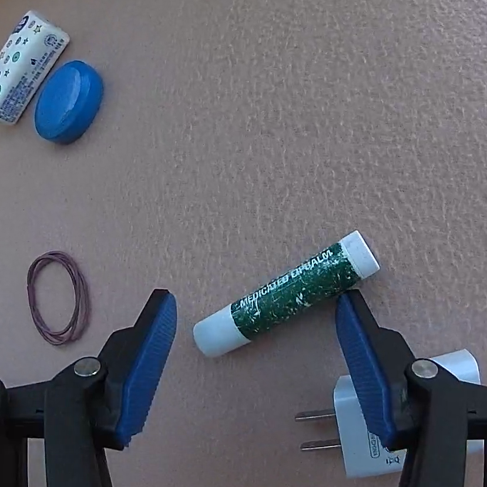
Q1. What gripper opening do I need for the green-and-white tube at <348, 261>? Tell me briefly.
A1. 14 millimeters wide.

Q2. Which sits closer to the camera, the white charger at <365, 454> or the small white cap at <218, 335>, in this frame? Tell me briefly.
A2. The white charger is closer.

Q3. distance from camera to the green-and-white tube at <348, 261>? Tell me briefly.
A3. Around 113 millimeters.

